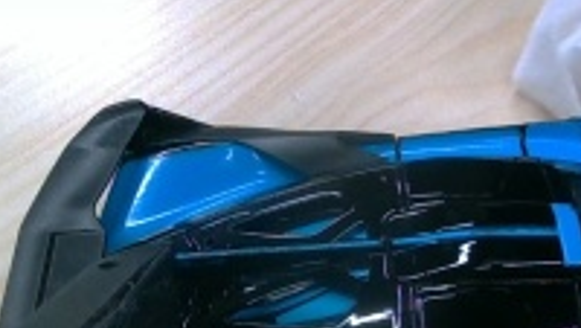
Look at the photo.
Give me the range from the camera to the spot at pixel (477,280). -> ~3.4 inches
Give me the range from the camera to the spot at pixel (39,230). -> ~3.9 inches
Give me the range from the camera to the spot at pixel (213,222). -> ~3.8 inches
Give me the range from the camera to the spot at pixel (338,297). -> ~3.5 inches
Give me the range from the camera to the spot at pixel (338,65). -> ~6.8 inches
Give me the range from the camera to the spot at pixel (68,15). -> ~7.7 inches
